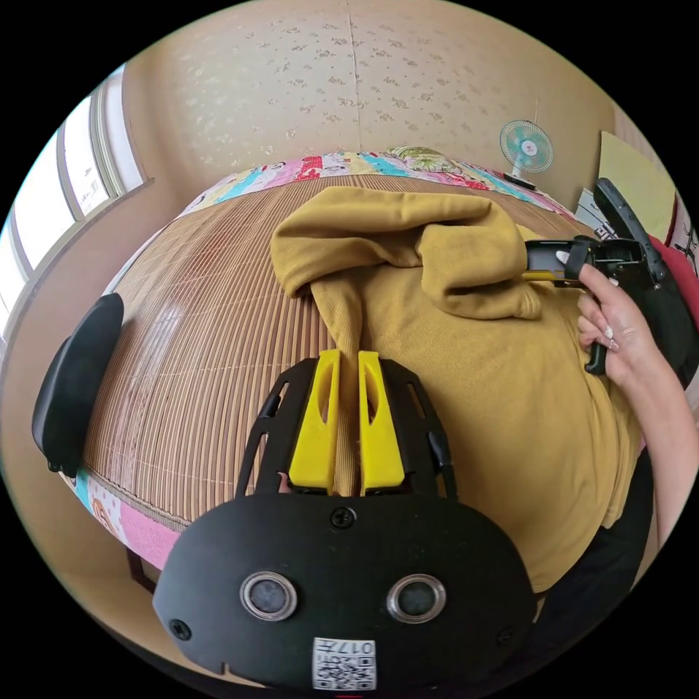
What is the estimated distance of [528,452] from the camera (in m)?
0.129

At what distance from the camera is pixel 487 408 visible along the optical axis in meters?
0.157

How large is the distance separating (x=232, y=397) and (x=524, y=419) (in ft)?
0.940

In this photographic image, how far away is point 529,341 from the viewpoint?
0.624ft

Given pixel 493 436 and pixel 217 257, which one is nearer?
pixel 493 436

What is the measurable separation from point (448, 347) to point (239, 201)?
881 mm

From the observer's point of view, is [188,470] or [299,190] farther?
[299,190]

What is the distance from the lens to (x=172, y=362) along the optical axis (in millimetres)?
219

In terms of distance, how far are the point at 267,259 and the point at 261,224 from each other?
19.9 centimetres

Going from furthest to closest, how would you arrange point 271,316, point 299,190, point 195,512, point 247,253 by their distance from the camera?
point 299,190, point 247,253, point 271,316, point 195,512

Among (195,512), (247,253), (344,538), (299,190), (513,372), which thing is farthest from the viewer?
(299,190)

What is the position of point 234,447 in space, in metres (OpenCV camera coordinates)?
(-0.105, 0.087, 0.158)

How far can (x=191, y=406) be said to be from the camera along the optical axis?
7.15 inches

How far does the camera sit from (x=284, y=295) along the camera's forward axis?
0.261 meters

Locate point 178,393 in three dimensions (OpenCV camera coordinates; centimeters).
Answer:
(-20.3, 5.0, 19.2)

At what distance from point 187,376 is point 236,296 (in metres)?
0.132

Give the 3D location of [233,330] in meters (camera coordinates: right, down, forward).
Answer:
(-0.144, -0.024, 0.235)

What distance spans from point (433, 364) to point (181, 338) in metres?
0.328

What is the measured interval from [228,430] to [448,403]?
202 mm

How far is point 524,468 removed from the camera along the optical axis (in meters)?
0.122

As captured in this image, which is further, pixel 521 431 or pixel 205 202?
pixel 205 202

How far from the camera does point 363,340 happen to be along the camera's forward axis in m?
0.214

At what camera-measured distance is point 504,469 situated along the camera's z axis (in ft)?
0.413
